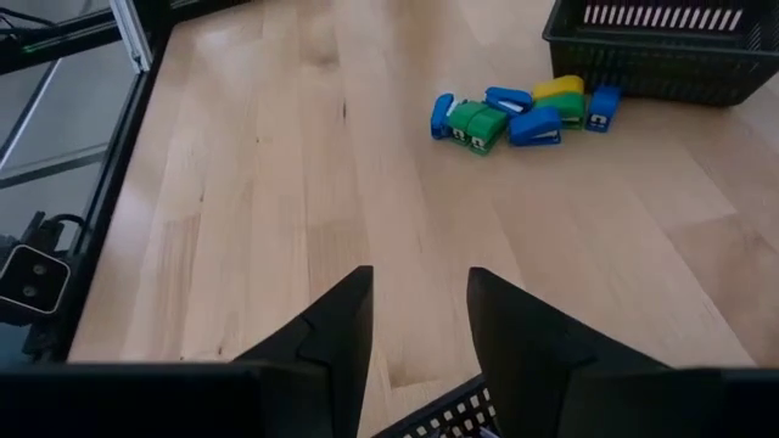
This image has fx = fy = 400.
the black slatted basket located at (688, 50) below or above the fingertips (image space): above
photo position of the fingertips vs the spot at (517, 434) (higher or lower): higher
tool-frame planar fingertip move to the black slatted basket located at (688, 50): right: 19.2 centimeters, up: 6.9 centimeters
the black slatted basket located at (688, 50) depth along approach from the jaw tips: 19.2 centimeters
